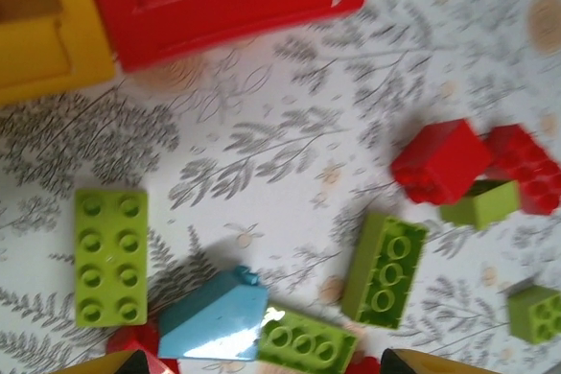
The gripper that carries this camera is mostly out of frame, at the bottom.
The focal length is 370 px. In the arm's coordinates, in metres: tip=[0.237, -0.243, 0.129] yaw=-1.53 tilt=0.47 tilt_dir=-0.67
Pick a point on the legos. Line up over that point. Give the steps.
Legos: pixel (111, 257)
Going straight down, the gripper lands at: (195, 274)
Error right in the picture ≈ -0.040 m
Error up in the picture ≈ 0.015 m
Picture right, in the arm's axes = (cos(yaw), sin(yaw)) = (cos(-1.53), sin(-1.53)) = (0.041, -0.999)
Picture up, in the arm's axes = (-sin(yaw), cos(yaw)) = (0.999, 0.041)
Move = error right × picture right + error up × picture up = -0.040 × (0.041, -0.999) + 0.015 × (0.999, 0.041) = (0.013, 0.041) m
Goal = tip + move = (0.237, -0.243) + (0.013, 0.041) = (0.250, -0.202) m
Length of the move = √(0.013² + 0.041²) = 0.043 m
Lined up before moving (within 0.02 m)? 0.043 ≥ 0.02, so no
